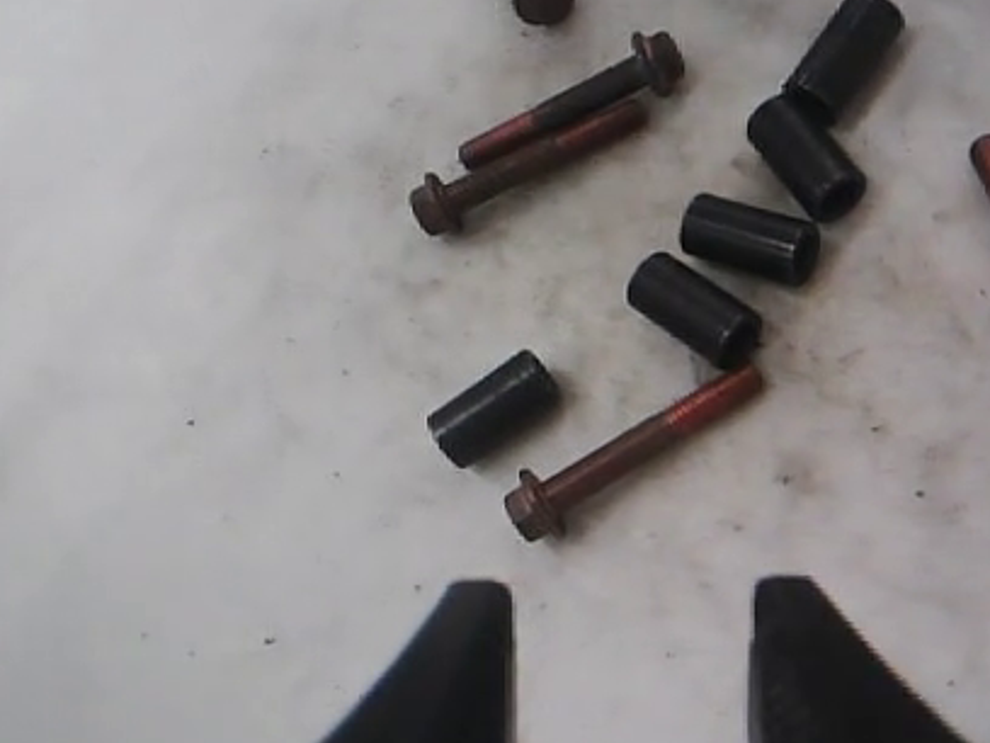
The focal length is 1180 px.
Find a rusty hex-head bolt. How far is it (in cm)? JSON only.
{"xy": [440, 205], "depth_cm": 35.1}
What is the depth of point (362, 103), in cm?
39.6
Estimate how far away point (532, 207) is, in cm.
35.7
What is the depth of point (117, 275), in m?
0.41
